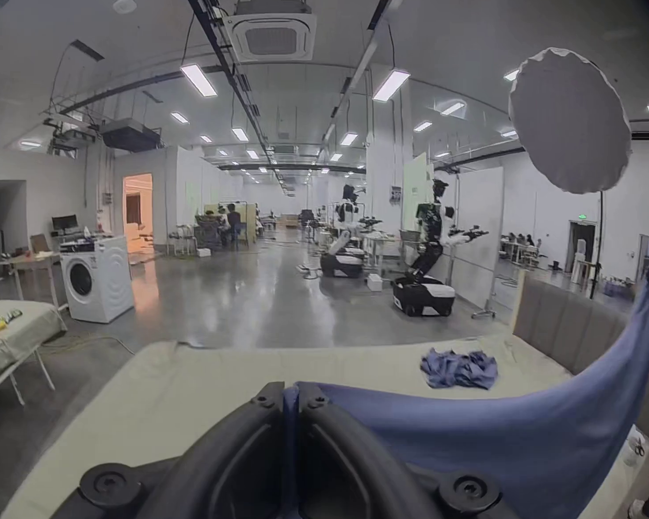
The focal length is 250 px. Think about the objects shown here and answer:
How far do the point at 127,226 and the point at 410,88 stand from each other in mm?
9482

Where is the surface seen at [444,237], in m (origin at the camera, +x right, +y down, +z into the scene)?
(1.328, -0.254, 2.594)

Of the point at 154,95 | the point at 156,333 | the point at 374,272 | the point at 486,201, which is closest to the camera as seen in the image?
the point at 156,333

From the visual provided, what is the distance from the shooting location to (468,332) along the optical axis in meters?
2.33

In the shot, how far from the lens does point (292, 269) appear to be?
4.90m

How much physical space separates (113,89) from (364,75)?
6.13m

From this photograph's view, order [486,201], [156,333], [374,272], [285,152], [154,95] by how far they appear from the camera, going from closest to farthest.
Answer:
1. [156,333]
2. [486,201]
3. [374,272]
4. [154,95]
5. [285,152]

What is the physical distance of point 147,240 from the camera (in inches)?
242.51

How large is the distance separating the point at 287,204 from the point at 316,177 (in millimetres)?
1328

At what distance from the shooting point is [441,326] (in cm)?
246.6

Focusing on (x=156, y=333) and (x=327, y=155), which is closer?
(x=156, y=333)

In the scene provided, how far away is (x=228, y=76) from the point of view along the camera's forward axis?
3.64 metres

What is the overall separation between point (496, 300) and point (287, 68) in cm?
731.4

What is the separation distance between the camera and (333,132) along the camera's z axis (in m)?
7.92

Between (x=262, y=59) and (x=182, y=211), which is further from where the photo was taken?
(x=182, y=211)

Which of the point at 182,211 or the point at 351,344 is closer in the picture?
the point at 351,344

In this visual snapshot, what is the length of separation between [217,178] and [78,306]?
6710mm

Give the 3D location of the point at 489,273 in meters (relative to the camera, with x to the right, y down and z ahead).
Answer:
(2.059, 0.135, 2.717)

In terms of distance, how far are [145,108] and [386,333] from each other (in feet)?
27.19

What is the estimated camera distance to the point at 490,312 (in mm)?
2731

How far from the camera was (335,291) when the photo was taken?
3616 mm

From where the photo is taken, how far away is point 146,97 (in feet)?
16.88

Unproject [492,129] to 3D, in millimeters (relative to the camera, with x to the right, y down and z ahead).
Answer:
(6144, -4691, 7060)
